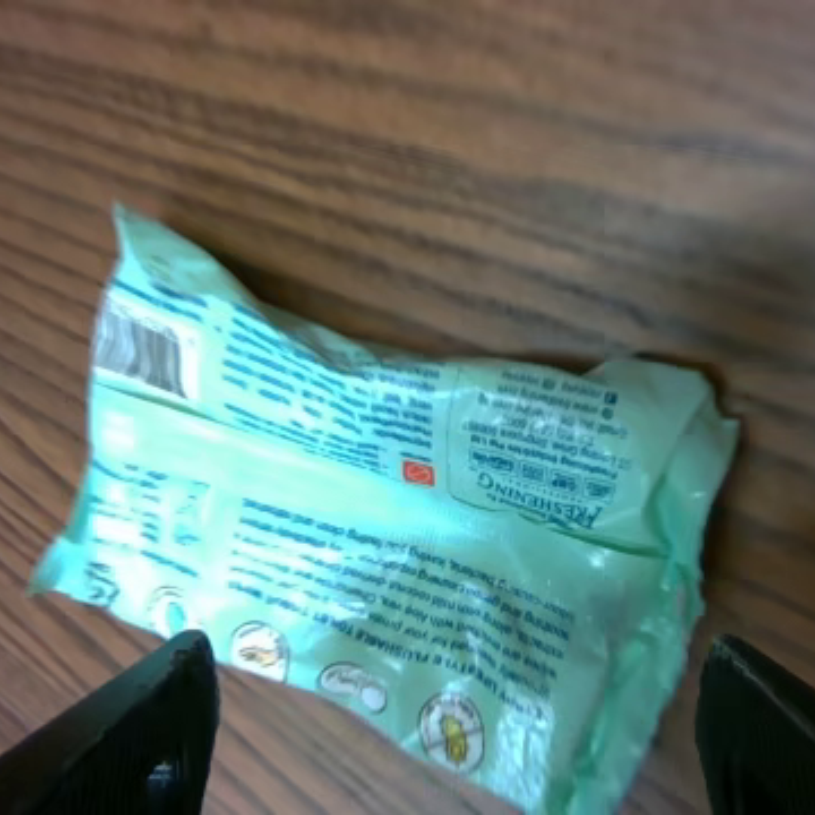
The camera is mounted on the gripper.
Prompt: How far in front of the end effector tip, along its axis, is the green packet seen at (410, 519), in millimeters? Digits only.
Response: 30

